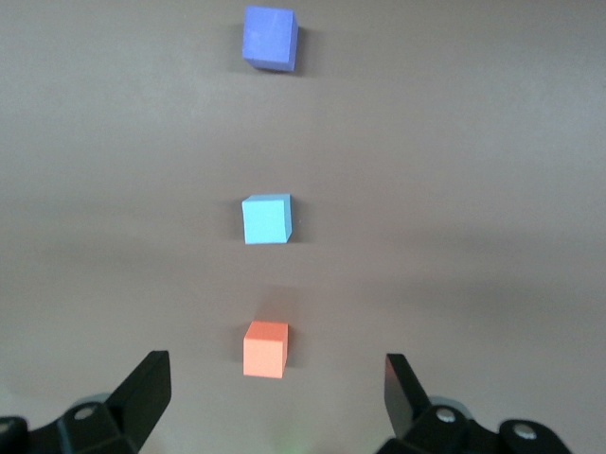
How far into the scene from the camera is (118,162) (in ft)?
1.84

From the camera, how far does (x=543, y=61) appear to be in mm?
486

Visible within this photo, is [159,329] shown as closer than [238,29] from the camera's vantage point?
No

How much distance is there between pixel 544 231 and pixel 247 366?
493mm

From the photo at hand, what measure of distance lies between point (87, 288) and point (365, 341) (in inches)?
18.78

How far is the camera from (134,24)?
1.683 feet

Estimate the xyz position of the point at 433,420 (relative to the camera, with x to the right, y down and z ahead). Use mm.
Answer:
(37, 55, 104)

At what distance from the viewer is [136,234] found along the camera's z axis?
0.59 metres

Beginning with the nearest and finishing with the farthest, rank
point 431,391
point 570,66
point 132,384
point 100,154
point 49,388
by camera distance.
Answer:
1. point 132,384
2. point 570,66
3. point 100,154
4. point 431,391
5. point 49,388

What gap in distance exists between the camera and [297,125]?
1.739 ft

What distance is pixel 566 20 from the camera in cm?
47.4

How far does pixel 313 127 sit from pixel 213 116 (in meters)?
0.15

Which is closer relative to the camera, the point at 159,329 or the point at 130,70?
the point at 130,70

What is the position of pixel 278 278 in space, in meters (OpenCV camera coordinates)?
(-0.043, 0.080, 0.588)

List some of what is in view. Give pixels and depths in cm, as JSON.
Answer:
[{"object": "blocks", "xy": [264, 356], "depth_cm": 55.9}]

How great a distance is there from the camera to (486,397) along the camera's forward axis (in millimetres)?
610

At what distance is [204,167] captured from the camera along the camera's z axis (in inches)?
21.82

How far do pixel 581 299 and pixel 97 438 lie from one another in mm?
669
